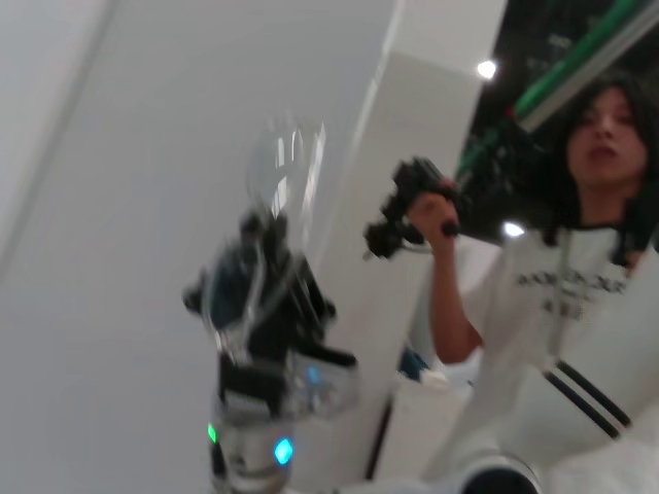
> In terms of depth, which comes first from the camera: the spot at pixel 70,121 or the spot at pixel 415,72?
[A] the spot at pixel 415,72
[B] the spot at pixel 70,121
[B] the spot at pixel 70,121
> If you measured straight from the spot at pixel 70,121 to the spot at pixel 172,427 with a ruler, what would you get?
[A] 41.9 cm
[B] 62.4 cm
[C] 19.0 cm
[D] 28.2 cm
[A] 41.9 cm
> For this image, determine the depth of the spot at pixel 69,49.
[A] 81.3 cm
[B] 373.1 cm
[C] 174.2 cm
[A] 81.3 cm
